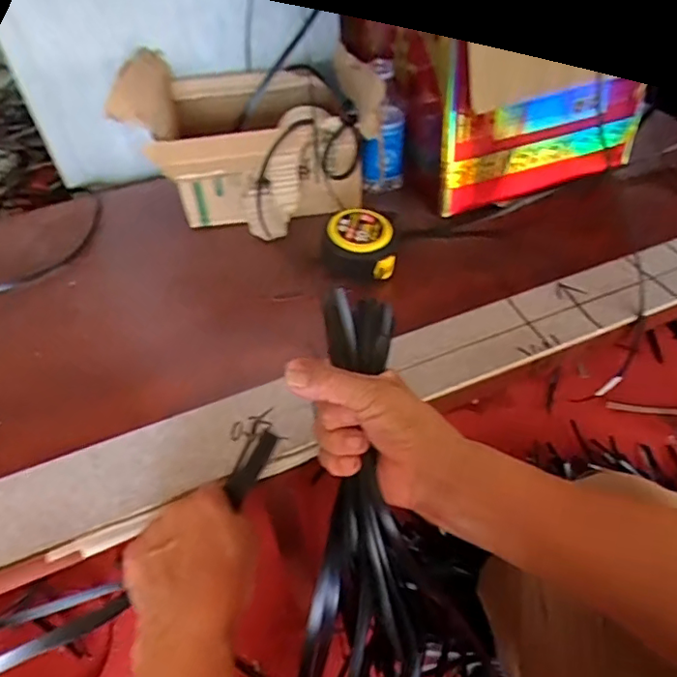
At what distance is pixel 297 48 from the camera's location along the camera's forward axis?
2.138 feet

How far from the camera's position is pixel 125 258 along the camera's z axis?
700 millimetres

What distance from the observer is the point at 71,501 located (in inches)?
17.83

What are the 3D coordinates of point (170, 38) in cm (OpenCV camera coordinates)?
(-22.7, -40.7, 75.1)

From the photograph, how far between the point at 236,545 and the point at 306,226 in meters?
0.428

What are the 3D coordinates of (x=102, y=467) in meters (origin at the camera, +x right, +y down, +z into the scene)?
(-0.202, 0.110, 0.473)

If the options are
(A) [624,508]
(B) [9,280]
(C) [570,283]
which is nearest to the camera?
(A) [624,508]

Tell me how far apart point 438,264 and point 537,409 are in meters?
0.492

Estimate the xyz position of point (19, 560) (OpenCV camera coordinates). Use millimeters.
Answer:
(-247, 172, 430)

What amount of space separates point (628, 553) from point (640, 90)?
0.524 metres

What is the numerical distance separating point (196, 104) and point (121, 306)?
323mm

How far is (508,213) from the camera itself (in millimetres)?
717

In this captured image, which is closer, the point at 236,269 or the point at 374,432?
the point at 374,432

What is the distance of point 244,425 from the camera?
0.498 metres

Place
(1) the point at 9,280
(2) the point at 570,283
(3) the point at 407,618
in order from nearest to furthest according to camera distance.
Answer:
(3) the point at 407,618 → (2) the point at 570,283 → (1) the point at 9,280

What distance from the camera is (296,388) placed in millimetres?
364

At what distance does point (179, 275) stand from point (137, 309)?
0.069 m

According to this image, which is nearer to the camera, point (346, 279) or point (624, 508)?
point (624, 508)

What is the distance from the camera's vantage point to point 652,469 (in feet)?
3.124

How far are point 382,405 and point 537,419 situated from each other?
2.504 feet

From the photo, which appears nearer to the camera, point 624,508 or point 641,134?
point 624,508

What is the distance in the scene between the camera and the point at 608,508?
1.121 feet

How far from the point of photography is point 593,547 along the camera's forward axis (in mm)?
333
